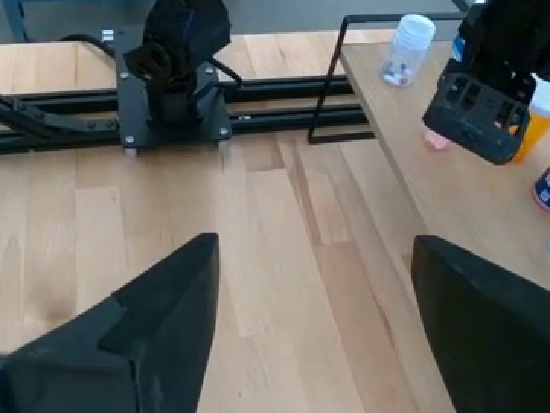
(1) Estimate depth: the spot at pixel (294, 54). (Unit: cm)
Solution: Around 70.7 cm
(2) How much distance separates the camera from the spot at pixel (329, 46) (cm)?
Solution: Around 73.0 cm
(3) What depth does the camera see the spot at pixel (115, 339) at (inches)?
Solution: Around 2.5 in
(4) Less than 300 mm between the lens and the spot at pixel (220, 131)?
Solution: Nope
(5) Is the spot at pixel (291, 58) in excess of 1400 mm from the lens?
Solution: Nope
